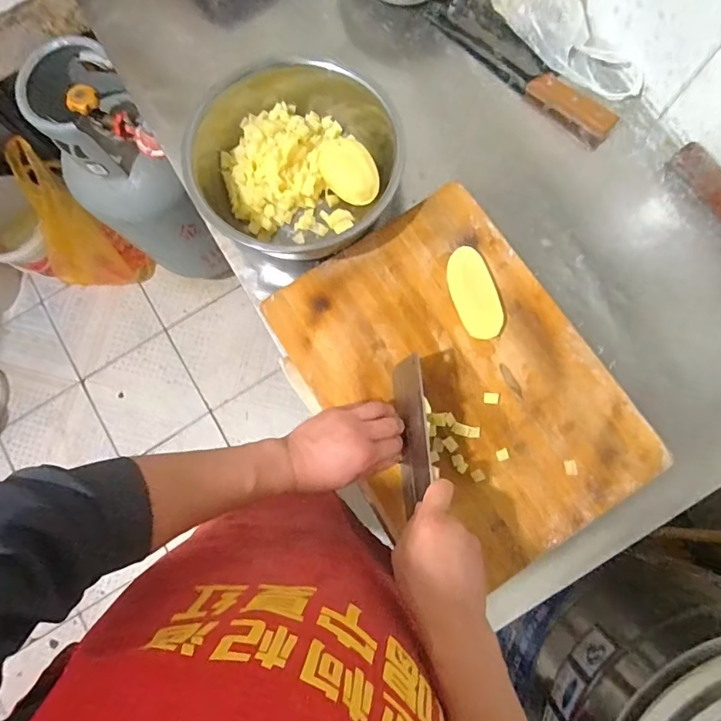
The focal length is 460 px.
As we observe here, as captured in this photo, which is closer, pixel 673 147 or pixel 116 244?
pixel 673 147

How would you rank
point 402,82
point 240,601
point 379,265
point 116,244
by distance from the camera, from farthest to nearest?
point 116,244 → point 402,82 → point 379,265 → point 240,601

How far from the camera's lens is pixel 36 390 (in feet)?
4.75

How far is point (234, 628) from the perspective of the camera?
313 millimetres

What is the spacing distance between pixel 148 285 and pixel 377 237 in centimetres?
113.0

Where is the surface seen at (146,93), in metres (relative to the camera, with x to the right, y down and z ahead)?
(-0.329, -0.409, 0.706)

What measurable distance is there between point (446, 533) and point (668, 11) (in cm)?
63.2

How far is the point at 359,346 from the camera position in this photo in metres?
0.57

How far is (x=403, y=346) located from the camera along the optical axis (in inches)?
22.51

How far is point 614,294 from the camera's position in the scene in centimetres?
57.7

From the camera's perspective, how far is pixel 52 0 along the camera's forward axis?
0.80 metres

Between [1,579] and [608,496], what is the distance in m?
0.55

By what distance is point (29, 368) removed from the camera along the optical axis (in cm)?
146.9

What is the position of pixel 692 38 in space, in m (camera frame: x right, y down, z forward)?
(0.375, -0.363, 0.519)

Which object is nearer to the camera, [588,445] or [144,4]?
[588,445]

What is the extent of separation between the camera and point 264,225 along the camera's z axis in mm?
618

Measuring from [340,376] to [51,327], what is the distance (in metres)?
1.34

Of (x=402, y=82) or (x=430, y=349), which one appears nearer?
(x=430, y=349)

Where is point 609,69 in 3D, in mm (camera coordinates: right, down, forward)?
(339, -396, 626)

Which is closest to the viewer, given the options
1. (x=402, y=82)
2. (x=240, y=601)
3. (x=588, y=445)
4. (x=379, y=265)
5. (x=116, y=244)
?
(x=240, y=601)

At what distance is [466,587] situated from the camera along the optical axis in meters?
0.40

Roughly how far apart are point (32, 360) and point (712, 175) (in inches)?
69.08

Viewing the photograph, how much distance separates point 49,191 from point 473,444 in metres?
1.25
